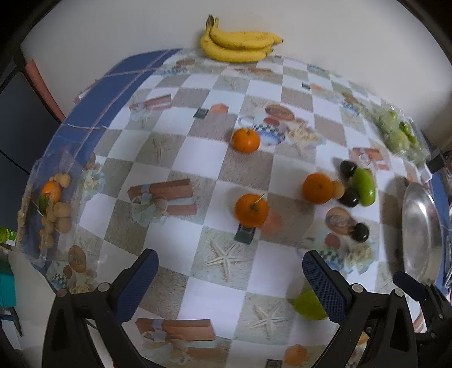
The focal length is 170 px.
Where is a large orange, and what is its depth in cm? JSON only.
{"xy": [245, 141], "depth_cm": 21.5}
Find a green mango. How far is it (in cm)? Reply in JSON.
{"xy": [363, 179], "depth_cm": 19.0}
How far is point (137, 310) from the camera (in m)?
0.161
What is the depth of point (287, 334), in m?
0.153
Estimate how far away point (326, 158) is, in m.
0.239
